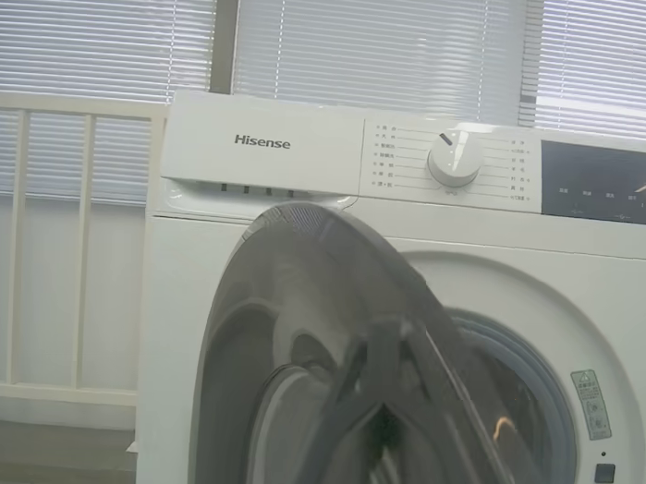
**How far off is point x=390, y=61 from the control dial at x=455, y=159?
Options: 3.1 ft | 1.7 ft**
3.1 ft

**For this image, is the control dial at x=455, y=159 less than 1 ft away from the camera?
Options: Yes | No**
No

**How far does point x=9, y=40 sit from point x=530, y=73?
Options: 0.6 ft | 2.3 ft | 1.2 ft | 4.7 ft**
4.7 ft

